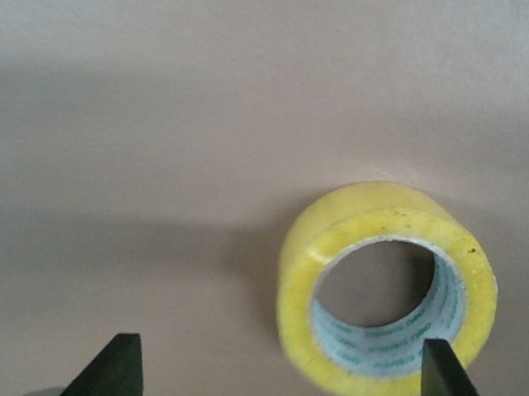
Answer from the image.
**sideways + vertical offset from gripper axis to the tape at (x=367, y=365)
Report lengths in centimeters. Round it.**
4 to the right, 4 down

**find the forward offset of the tape from the fingertips along the approach axis
Report lengths in centimeters. Round it. Digits only.**
9

